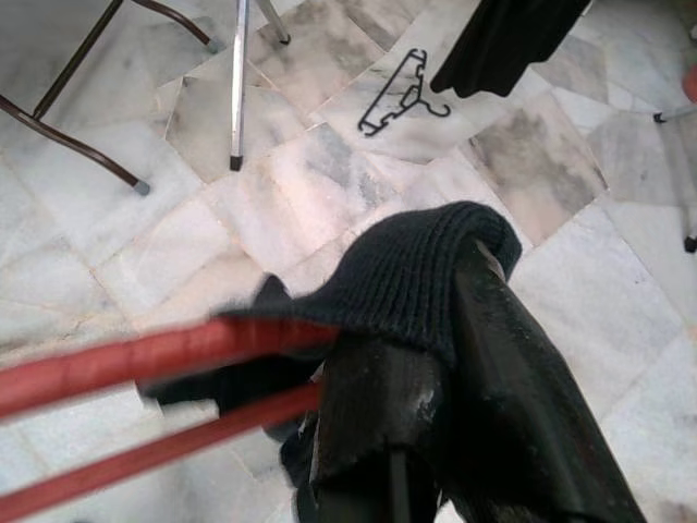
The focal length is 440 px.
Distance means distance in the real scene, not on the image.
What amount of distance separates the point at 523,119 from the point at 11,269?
1196 millimetres

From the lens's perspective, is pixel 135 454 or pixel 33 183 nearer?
pixel 135 454

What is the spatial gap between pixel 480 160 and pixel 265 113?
20.87 inches

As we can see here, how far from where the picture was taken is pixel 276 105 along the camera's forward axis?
1.065m

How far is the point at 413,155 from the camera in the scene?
103.9 centimetres

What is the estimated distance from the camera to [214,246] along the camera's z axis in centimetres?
88.5

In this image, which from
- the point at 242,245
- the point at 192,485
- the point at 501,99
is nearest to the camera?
the point at 192,485

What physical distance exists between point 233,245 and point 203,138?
0.285m

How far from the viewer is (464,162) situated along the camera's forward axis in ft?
3.429

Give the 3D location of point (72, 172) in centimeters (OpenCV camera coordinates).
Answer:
(-58.8, -17.7, 92.4)

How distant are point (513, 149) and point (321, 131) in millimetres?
474

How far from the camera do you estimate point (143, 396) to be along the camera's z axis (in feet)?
0.368

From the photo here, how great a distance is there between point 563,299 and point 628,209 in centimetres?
31.8

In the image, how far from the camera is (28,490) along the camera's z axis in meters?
0.123

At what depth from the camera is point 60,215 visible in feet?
2.892

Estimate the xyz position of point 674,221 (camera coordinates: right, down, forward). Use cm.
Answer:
(77.2, -8.1, 103.3)

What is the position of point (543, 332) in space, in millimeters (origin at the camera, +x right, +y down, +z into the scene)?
(28, 11, 63)

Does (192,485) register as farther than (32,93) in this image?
No

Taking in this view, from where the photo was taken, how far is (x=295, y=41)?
1.177 metres

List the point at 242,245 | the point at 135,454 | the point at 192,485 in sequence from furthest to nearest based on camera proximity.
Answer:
the point at 242,245 > the point at 192,485 > the point at 135,454

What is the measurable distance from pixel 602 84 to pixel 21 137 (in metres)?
1.475

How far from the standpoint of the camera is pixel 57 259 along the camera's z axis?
0.842m

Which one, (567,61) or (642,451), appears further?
(567,61)
